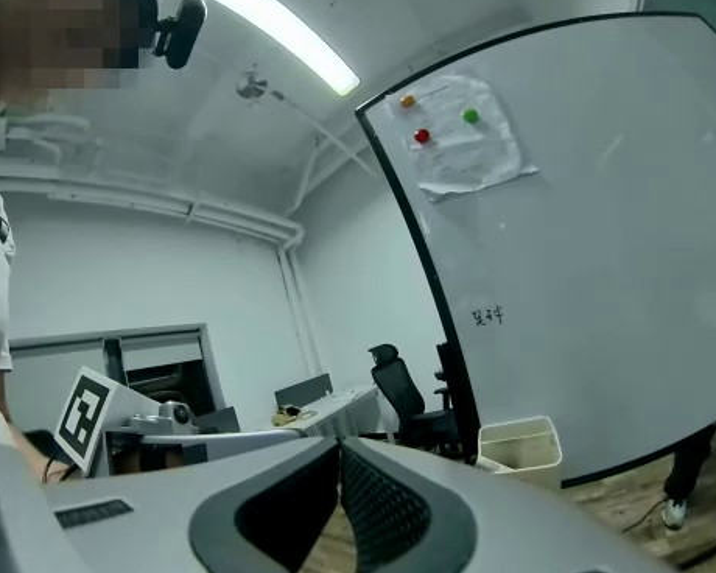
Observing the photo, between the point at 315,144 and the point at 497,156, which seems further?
the point at 315,144

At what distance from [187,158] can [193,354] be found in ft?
6.765

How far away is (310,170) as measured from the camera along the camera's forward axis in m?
2.675

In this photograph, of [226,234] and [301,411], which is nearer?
[301,411]

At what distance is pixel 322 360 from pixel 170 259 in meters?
2.068

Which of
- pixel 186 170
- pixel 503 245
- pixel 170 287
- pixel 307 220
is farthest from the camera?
pixel 307 220

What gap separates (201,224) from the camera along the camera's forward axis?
227.5cm

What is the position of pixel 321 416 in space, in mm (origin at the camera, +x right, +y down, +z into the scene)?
(-295, 1054, 1712)

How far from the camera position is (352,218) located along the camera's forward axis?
282.7 cm

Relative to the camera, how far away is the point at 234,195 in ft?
8.978

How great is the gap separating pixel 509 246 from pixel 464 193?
12.4 centimetres

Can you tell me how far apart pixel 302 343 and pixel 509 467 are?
8.899ft

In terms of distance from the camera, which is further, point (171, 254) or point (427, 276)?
point (171, 254)

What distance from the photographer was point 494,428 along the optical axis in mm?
334

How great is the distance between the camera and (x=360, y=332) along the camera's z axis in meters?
2.666

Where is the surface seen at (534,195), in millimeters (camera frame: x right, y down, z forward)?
(301, -165, 350)

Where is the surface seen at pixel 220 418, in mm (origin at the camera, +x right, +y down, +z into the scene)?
(-1120, 1035, 1531)

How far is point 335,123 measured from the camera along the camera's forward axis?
8.084ft

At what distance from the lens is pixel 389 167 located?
485mm

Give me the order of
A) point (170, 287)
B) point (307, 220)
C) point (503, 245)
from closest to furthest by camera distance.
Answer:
point (503, 245), point (170, 287), point (307, 220)

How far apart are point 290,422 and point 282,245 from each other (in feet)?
7.293

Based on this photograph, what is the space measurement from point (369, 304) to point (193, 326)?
1.821 meters

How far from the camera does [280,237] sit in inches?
115.01
